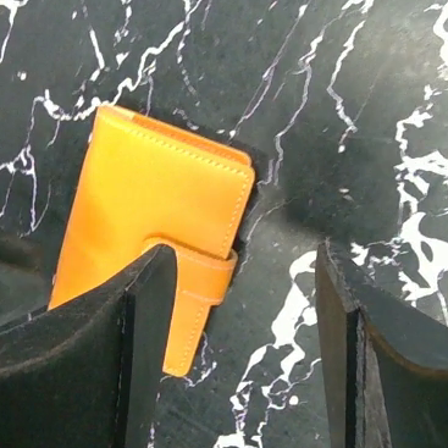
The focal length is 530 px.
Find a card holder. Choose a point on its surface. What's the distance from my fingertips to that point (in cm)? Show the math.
Where the fingertips would meet: at (241, 256), depth ≈ 14.9 cm
Card holder: at (166, 182), depth ≈ 22.2 cm
Forward = object depth − fingertip depth = 22.2 − 14.9 = 7.3 cm
Right of the fingertips ≈ -3.5 cm
Down from the fingertips ≈ -2.2 cm
Total distance = √(forward² + right² + down²) = √(7.3² + (-3.5)² + (-2.2)²) = 8.4 cm
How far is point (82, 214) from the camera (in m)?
0.234
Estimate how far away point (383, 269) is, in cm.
22.8
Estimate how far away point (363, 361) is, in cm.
7.6
